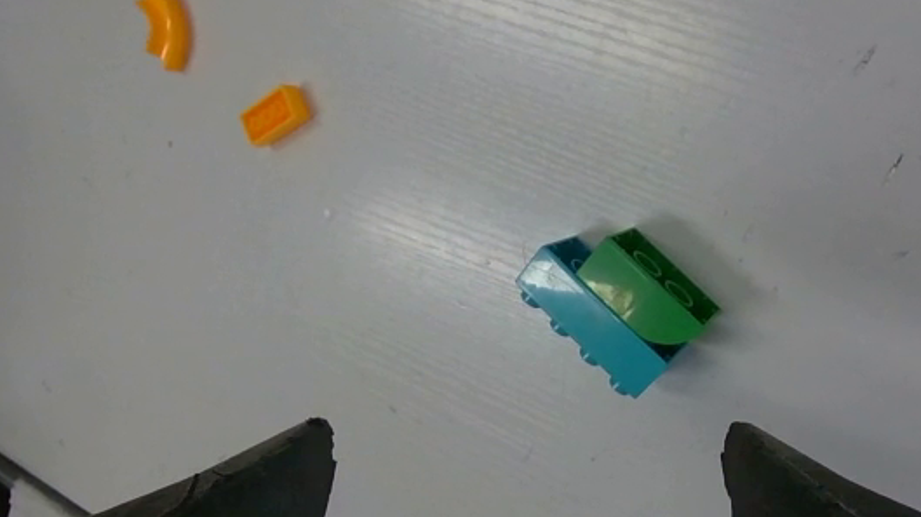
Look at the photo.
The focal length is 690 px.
[request] If pixel rows were numbered from the bottom of the photo upward, which of the teal brick at pixel (589, 314) or the small orange brick at pixel (275, 115) would sit on a lower-numbered row? Format: JSON
[reply] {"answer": "the teal brick"}
[request] If the small orange brick at pixel (275, 115) had been mistakenly moved to exactly where the teal brick at pixel (589, 314) is, which way would it need to go back in the image, right or left? Format: JSON
[reply] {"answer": "left"}
[request] Reading the image from its top edge downward, does the small orange brick at pixel (275, 115) come after the teal brick at pixel (589, 314)? Format: JSON
[reply] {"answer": "no"}
[request] Printed on a clear overhead transparency and flipped over, which side of the small orange brick at pixel (275, 115) would the teal brick at pixel (589, 314) show up on, right or left? Format: JSON
[reply] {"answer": "left"}
